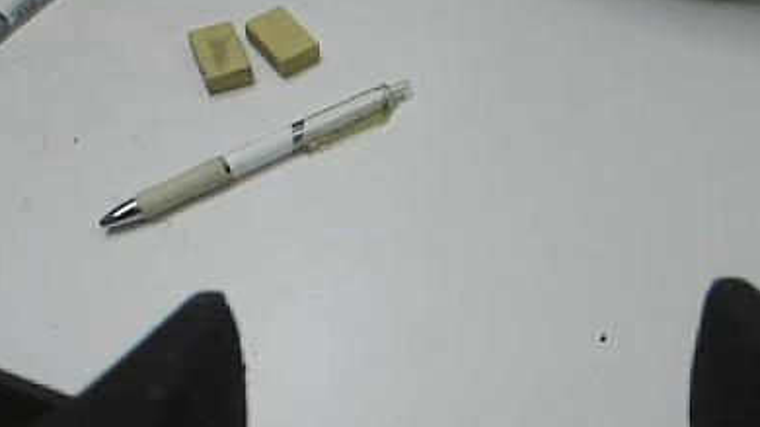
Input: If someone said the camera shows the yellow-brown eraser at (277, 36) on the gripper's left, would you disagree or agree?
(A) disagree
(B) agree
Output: (B)
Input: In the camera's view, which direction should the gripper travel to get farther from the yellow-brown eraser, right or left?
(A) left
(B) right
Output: (B)
